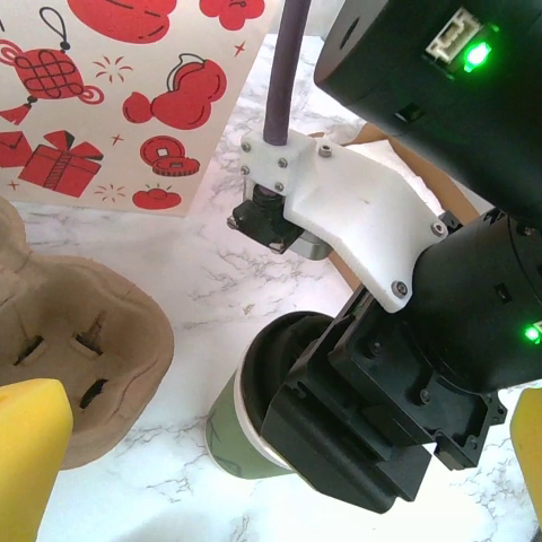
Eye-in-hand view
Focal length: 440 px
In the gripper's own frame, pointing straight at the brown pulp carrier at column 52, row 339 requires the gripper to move down.
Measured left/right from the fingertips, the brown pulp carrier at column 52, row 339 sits 152 mm to the left.
